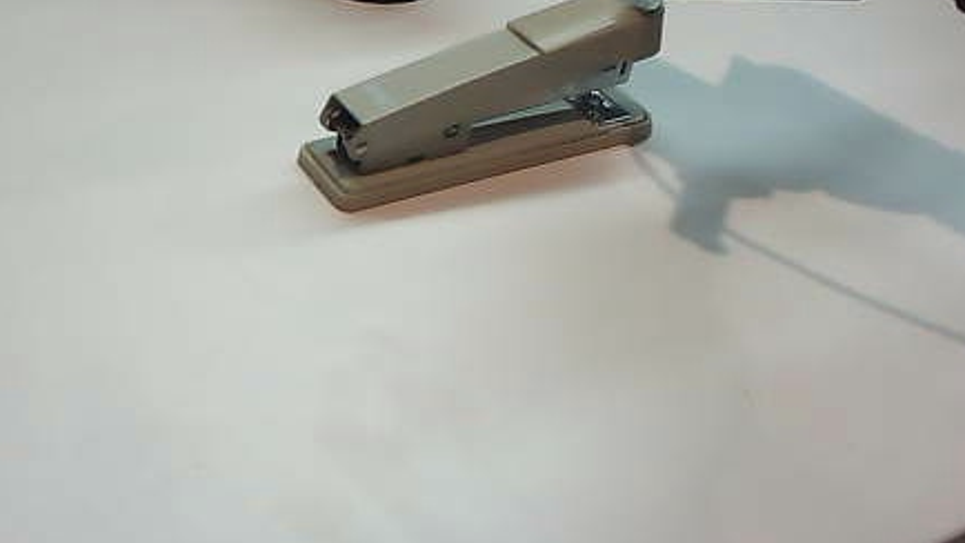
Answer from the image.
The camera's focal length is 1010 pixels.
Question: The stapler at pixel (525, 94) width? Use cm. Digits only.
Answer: 5.2

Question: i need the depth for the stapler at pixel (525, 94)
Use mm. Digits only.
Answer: 381

